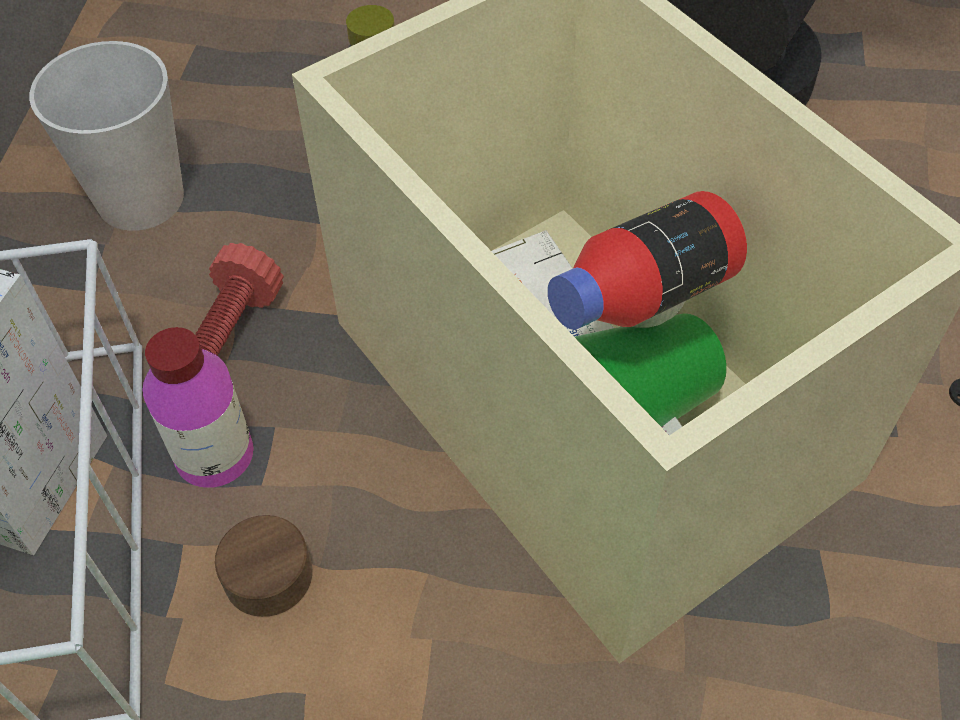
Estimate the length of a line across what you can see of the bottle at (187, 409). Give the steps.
Real size: about 4.8 cm
Endpoints: (154, 421), (235, 392)
Size in the image = sqrt((235 - 154)^2 + (421 - 392)^2) = 86 px
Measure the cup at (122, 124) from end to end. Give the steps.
Real size: about 12.9 cm
Endpoints: (74, 49), (176, 209)
Size in the image = sqrt((176 - 74)^2 + (209 - 49)^2) = 190 px
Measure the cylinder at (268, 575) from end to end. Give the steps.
Real size: about 5.8 cm
Endpoints: (244, 520), (284, 611)
Size in the image = sqrt((284 - 244)^2 + (611 - 520)^2) = 99 px
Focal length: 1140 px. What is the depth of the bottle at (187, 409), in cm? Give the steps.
Depth = focal length * real size / size in the image = 1140 * 4.8 / 86 = 63.6 cm
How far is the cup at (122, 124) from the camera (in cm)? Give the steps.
Depth = focal length * real size / size in the image = 1140 * 12.9 / 190 = 77.4 cm
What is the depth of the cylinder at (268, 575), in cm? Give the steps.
Depth = focal length * real size / size in the image = 1140 * 5.8 / 99 = 66.8 cm
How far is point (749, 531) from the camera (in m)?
0.617
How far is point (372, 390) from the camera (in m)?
0.752
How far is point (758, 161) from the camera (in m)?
0.620
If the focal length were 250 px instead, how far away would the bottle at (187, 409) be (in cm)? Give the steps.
Depth = focal length * real size / size in the image = 250 * 4.8 / 86 = 14.0 cm
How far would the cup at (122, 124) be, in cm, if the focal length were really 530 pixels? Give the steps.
Depth = focal length * real size / size in the image = 530 * 12.9 / 190 = 36.0 cm
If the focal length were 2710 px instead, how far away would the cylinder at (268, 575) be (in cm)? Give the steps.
Depth = focal length * real size / size in the image = 2710 * 5.8 / 99 = 158.8 cm
